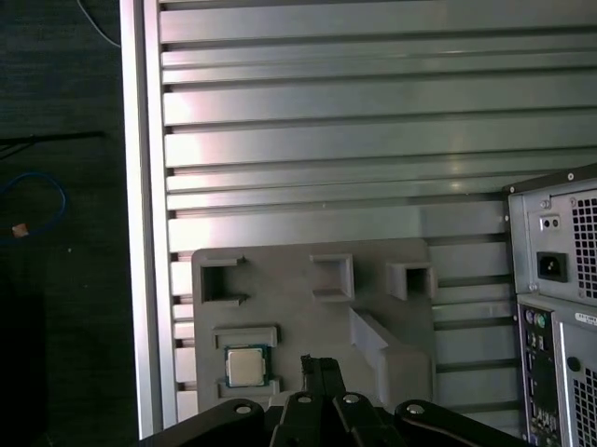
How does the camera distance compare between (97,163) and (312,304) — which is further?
(97,163)

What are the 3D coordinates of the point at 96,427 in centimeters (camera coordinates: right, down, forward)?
(-65.0, 64.4, 117.1)

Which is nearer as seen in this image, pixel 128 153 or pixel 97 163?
pixel 128 153

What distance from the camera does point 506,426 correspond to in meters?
0.344

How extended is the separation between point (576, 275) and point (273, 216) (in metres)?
0.252

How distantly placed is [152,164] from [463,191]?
0.969 ft

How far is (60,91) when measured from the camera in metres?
1.210

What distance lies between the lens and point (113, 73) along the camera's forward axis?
1.211 metres

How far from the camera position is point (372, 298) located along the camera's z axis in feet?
1.114

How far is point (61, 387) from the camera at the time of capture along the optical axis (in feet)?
3.830

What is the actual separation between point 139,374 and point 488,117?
16.21 inches

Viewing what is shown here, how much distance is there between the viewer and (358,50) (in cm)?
35.3

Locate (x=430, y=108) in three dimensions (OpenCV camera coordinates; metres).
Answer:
(0.127, -0.115, 0.353)

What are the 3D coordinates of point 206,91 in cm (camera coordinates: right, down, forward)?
(-8.8, -13.0, 34.9)

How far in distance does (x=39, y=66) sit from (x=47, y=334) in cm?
88.4

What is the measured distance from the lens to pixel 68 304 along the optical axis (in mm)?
1178

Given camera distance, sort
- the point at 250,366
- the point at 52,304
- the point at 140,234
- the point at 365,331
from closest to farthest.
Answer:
1. the point at 365,331
2. the point at 250,366
3. the point at 140,234
4. the point at 52,304

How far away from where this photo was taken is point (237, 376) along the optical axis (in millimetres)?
319

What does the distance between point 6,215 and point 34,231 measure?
109 millimetres

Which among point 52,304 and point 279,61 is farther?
point 52,304

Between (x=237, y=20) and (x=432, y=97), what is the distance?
0.662 feet

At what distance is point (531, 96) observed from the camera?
356 mm

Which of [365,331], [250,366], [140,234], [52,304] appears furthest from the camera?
[52,304]
